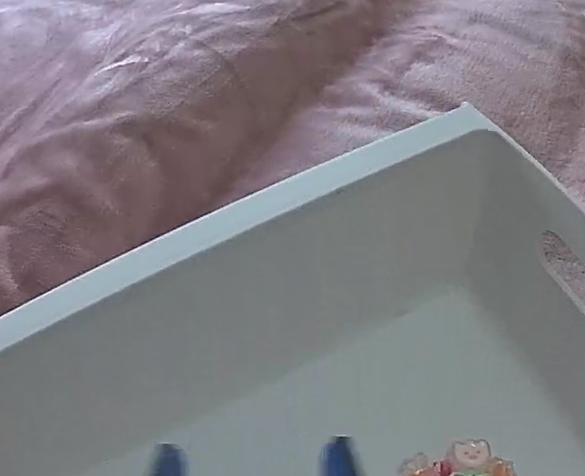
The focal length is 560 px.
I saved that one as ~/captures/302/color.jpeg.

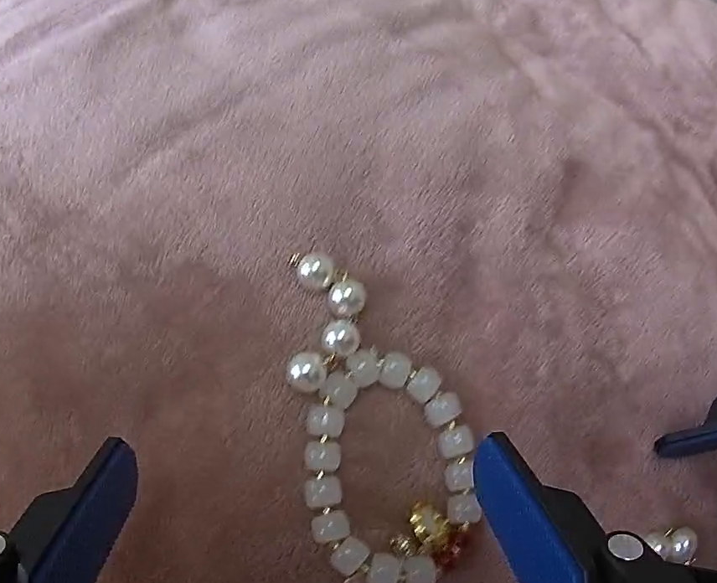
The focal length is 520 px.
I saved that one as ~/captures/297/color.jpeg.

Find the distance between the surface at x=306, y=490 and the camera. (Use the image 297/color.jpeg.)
13.7 centimeters from the camera.
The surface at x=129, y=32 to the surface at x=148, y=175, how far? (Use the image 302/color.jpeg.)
Roughly 27.4 centimeters.
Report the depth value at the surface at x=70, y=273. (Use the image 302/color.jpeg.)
Maybe 29.5 centimeters.
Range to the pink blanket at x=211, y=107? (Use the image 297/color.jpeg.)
It's roughly 20.2 centimeters from the lens.
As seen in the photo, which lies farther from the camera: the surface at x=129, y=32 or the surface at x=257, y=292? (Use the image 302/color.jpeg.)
The surface at x=129, y=32, I'd say.
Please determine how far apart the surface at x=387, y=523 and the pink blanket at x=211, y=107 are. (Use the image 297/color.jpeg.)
I'd say 17.3 centimeters.
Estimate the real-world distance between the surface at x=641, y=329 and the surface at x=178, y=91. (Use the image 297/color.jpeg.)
It comes to 21.3 centimeters.
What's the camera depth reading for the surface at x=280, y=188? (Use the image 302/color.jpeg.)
Maybe 19.5 centimeters.
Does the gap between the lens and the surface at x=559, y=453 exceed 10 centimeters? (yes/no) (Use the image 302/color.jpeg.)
yes
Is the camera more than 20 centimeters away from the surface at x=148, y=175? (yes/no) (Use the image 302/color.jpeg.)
yes
